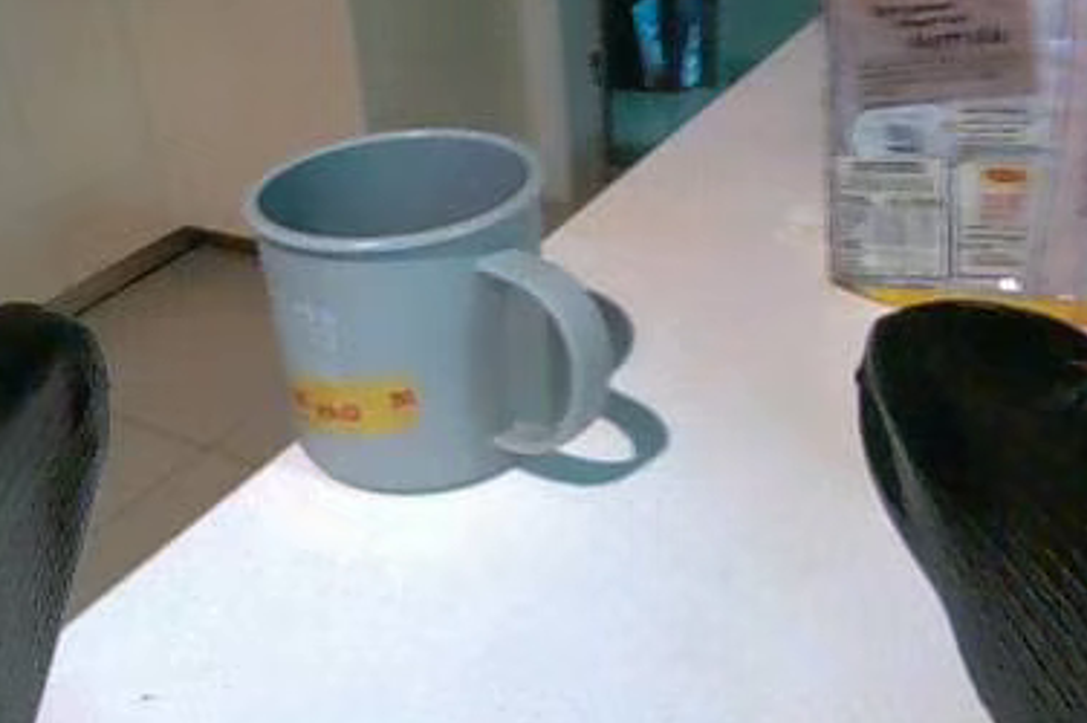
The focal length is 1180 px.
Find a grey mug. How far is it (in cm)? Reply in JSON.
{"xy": [443, 351], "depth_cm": 29.5}
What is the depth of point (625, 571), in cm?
27.9
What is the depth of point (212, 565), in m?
0.301
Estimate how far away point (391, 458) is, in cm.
30.9
